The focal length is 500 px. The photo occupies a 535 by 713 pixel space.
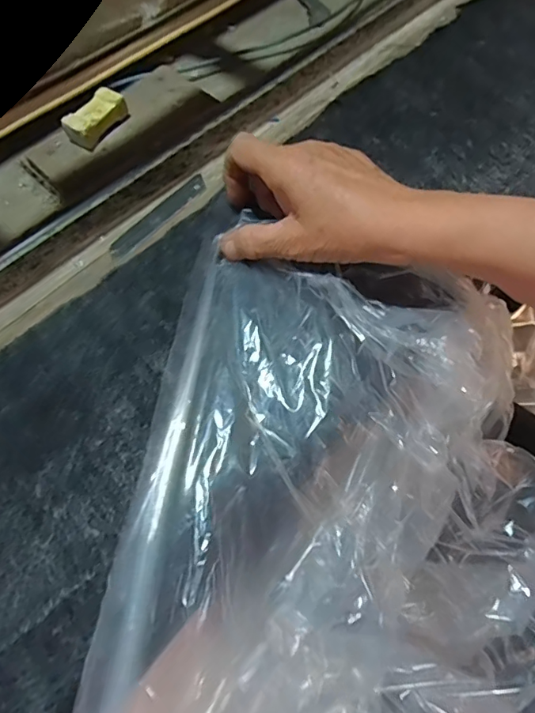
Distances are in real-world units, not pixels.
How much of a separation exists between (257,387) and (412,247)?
0.121 metres

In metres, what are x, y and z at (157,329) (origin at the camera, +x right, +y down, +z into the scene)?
(-0.073, -0.018, 0.329)

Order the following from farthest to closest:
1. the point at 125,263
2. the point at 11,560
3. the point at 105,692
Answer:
the point at 125,263
the point at 11,560
the point at 105,692

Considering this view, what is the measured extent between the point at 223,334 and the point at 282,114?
220 mm

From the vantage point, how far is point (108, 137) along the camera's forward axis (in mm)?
380

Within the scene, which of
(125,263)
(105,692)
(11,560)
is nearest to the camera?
(105,692)

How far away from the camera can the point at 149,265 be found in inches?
13.84

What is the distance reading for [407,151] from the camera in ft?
1.273

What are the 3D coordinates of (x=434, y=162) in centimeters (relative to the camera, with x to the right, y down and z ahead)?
(12.8, -15.0, 38.2)

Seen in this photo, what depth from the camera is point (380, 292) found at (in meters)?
0.332

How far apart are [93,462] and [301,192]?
8.03 inches

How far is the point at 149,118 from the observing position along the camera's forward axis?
1.302 feet

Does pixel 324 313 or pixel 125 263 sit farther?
pixel 125 263

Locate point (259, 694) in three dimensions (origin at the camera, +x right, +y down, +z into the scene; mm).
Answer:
(-4, 199, 292)

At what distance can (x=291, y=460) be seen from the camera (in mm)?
288

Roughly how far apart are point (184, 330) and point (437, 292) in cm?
16.6

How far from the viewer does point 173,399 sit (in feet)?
1.003

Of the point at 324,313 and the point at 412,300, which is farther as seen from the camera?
the point at 412,300

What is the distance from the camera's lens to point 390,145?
391 millimetres

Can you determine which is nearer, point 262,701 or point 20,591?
point 20,591

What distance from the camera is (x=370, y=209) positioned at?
0.283 meters

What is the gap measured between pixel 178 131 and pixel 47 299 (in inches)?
6.15

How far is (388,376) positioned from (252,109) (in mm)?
255
